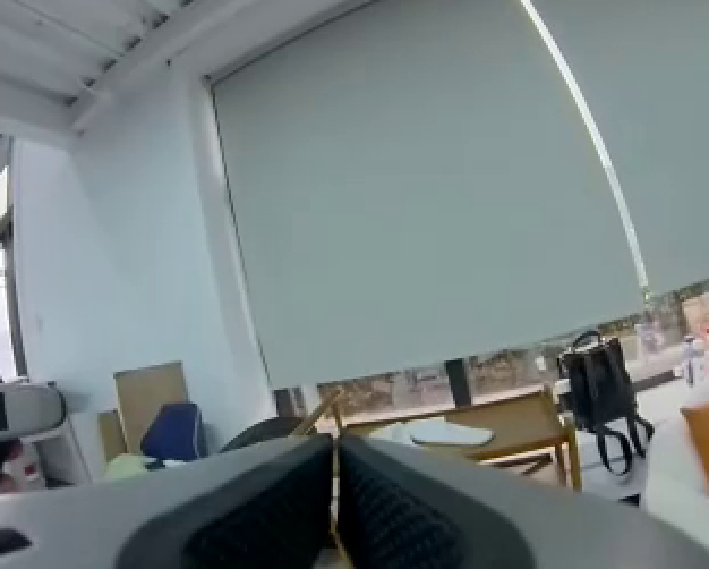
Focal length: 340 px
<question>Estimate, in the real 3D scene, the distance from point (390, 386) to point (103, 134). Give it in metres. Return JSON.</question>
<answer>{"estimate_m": 2.48}</answer>
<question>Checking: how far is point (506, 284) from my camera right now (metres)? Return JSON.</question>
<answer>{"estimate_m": 1.35}</answer>
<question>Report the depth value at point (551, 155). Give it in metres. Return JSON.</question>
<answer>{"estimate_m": 1.28}</answer>
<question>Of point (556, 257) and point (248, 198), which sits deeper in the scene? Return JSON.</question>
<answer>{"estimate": "point (248, 198)"}</answer>
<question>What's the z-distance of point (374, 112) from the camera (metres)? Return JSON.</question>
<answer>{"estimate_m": 1.50}</answer>
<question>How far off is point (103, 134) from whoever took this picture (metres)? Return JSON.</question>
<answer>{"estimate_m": 1.88}</answer>
